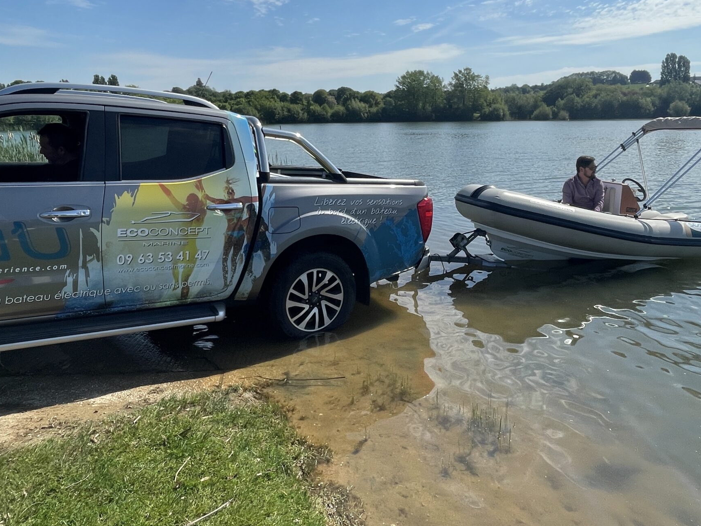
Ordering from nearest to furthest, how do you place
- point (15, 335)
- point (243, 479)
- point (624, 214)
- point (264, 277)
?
1. point (243, 479)
2. point (15, 335)
3. point (264, 277)
4. point (624, 214)

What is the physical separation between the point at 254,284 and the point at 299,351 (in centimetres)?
81

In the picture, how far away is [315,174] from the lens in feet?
22.0

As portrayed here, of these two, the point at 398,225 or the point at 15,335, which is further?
the point at 398,225

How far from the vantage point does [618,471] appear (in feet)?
12.3

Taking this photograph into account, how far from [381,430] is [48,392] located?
2.34 meters

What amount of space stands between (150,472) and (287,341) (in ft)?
7.66

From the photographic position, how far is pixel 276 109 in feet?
251

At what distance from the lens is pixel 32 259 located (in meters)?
3.90

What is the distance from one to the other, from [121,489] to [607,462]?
2958mm

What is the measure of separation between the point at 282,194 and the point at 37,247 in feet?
6.07

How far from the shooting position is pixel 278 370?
4917mm

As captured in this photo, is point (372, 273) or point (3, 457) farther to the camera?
point (372, 273)

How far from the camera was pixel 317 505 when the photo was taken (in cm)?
315

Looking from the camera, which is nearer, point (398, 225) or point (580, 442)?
point (580, 442)

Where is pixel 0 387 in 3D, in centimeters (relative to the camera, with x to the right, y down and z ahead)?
(-245, 86, 427)

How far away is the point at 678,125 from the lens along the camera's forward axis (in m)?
9.39

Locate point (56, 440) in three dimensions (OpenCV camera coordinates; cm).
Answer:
(-166, 99, 347)

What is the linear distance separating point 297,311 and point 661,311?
461 centimetres

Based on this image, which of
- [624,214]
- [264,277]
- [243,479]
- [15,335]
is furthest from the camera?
[624,214]

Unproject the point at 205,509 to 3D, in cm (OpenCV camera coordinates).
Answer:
(-69, 117, 292)

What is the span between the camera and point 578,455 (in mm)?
3912

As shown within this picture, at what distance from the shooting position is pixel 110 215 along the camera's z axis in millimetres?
4118
